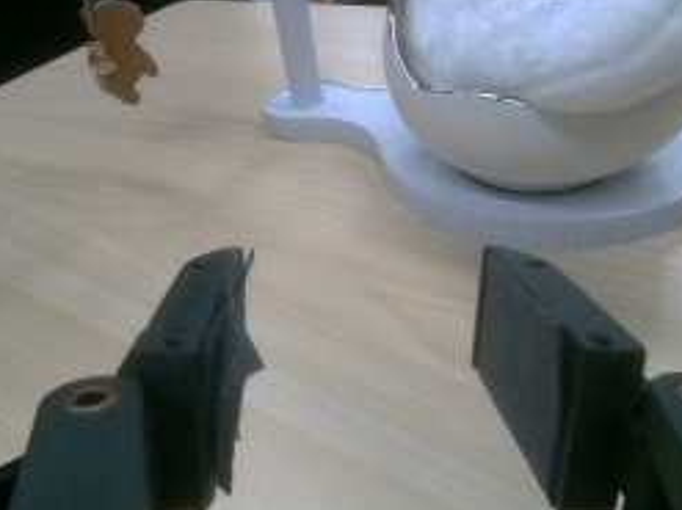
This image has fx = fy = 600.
Can you tell how far the charm seen at x=114, y=51 is from the camera? Roughly is fine.
Answer: about 299 millimetres
Could you check which is nearer to the camera, pixel x=158, y=103 or pixel x=280, y=103?
Answer: pixel x=280, y=103
How far back from pixel x=216, y=266 is pixel x=296, y=329 along the optical axis? Roughly is fine.
Answer: about 148 millimetres
How much deeper does pixel x=374, y=73 sit in the image than pixel x=280, y=472? Roughly is fine.
Answer: about 239 millimetres
Between pixel x=619, y=86 and the charm seen at x=114, y=51, how far is it? Roughly is fine.
Answer: about 236 millimetres
How long would a straight line from pixel x=158, y=103 to pixel x=280, y=103 be? Roughly is fine.
Answer: about 115 millimetres
Give me the depth of pixel x=619, y=86. Roughly is fine.
Answer: about 186 millimetres
